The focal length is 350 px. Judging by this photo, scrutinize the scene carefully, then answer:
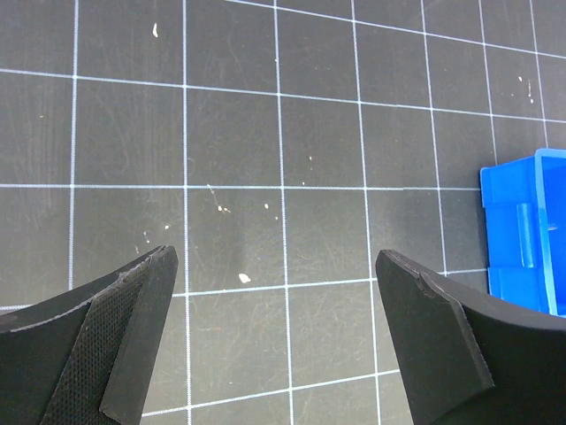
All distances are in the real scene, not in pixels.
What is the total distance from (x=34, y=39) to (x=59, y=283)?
0.23 metres

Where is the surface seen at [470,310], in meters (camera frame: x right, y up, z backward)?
(0.044, -0.022, -0.081)

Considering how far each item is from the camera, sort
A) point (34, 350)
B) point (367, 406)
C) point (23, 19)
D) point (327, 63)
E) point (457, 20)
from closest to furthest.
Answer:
point (34, 350) < point (23, 19) < point (367, 406) < point (327, 63) < point (457, 20)

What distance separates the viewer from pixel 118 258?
329 millimetres

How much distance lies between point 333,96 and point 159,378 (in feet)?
1.18

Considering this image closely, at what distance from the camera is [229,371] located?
0.35m

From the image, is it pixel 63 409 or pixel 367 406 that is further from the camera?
pixel 367 406

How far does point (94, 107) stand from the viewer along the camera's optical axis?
33.6 cm

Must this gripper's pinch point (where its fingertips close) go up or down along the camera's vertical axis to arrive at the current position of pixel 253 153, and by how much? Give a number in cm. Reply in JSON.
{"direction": "up", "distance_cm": 8.4}

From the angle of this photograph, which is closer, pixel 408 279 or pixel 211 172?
pixel 408 279

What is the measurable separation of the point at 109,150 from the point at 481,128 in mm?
473

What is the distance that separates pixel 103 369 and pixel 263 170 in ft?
1.00

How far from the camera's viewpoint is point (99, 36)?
344 millimetres

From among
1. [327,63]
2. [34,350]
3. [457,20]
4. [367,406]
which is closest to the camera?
[34,350]

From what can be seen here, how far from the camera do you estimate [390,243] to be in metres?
0.42

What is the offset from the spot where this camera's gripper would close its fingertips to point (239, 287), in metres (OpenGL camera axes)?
(-0.043, -0.057, -0.210)

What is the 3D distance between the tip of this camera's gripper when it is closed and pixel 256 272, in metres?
0.22

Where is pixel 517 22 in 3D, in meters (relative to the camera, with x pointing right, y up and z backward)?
(0.359, 0.294, -0.527)

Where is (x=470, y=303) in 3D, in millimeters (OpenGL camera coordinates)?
(46, -22, -86)

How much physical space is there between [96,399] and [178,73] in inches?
13.61

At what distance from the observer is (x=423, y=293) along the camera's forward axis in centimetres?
10.4

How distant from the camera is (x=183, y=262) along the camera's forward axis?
346mm

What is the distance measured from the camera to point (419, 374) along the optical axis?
0.11 metres

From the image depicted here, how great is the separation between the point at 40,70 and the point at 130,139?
102mm

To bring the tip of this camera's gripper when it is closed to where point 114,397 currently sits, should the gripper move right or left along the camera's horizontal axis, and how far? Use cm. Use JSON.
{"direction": "left", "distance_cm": 4.3}

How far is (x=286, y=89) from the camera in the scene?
399 mm
